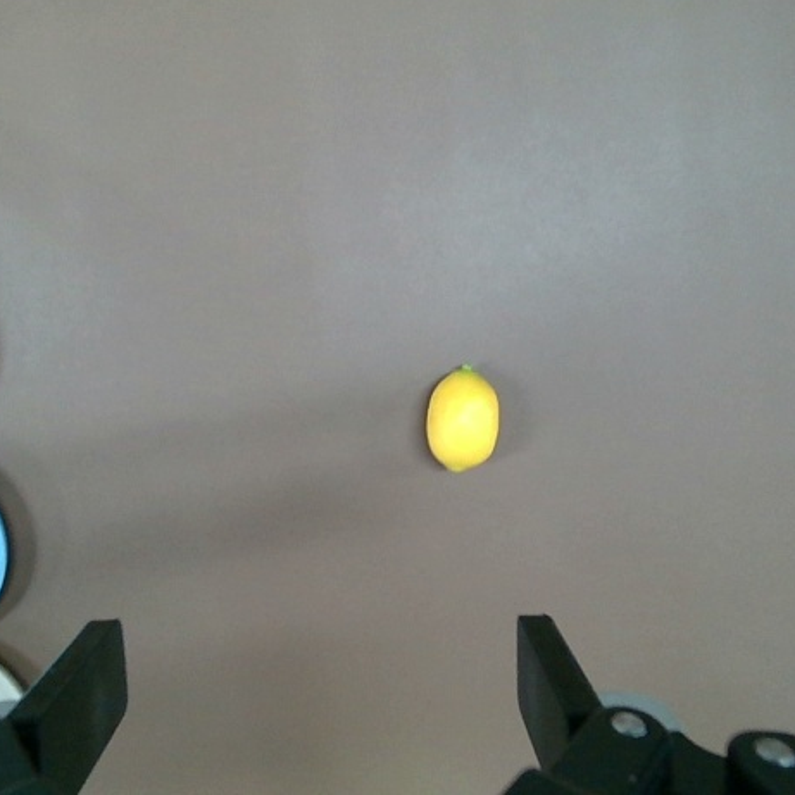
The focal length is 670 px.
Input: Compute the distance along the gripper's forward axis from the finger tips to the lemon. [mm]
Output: 397
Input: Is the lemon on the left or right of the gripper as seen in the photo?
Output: right
